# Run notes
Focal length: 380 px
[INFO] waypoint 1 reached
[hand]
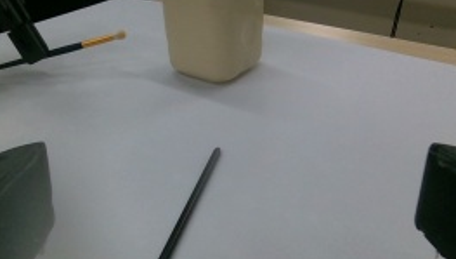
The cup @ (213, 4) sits 33.5 cm from the camera.
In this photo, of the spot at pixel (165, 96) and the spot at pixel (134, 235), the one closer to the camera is the spot at pixel (134, 235).
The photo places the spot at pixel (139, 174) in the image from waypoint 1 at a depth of 27.1 cm.
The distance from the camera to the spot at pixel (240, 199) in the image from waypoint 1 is 24.9 cm.
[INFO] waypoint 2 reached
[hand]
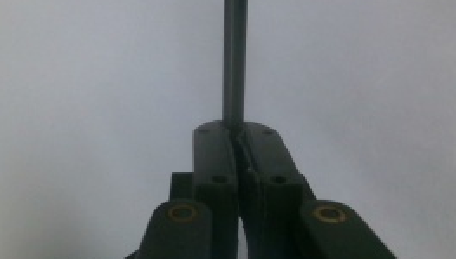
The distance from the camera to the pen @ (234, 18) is 8.2 cm.
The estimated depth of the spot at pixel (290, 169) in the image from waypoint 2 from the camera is 8.2 cm.
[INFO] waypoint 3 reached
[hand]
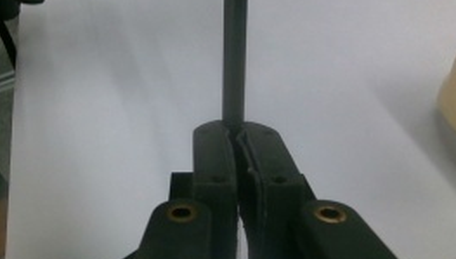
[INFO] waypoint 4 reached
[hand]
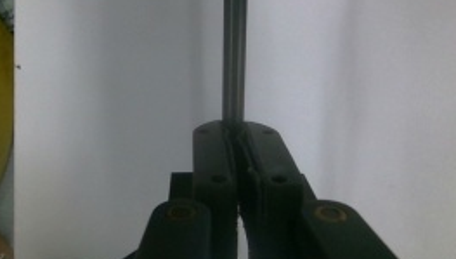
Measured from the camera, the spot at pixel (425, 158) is 16.9 cm away.
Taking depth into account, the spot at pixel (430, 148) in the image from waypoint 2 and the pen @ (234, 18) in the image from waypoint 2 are 11.2 cm apart.
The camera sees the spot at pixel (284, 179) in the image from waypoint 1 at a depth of 26.4 cm.
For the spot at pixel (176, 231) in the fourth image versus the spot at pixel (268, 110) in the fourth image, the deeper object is the spot at pixel (268, 110) in the fourth image.
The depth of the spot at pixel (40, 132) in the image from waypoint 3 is 29.8 cm.
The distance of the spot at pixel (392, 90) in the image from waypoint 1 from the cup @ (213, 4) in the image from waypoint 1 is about 18.5 cm.
